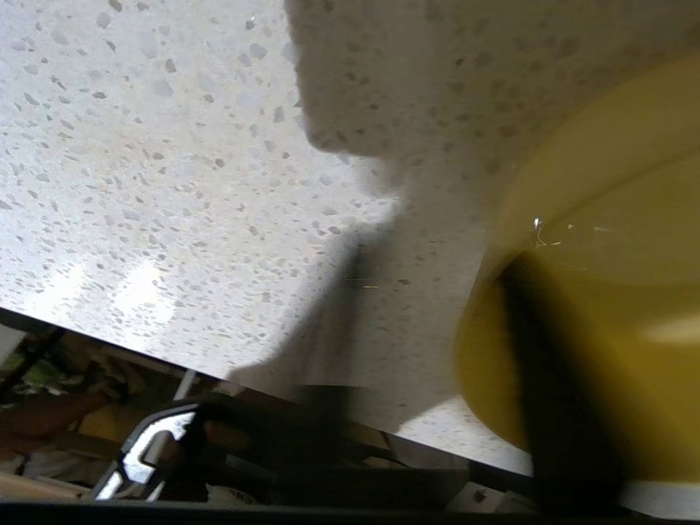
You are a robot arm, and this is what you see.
Measured from the camera, the spot at pixel x=204, y=494 is 314mm away.
The spot at pixel x=432, y=45 and the spot at pixel x=448, y=130 are 21mm apart.
The distance from the camera to the spot at pixel x=485, y=188 is 128mm.
The distance between the lens and the spot at pixel x=436, y=311 is 169mm.
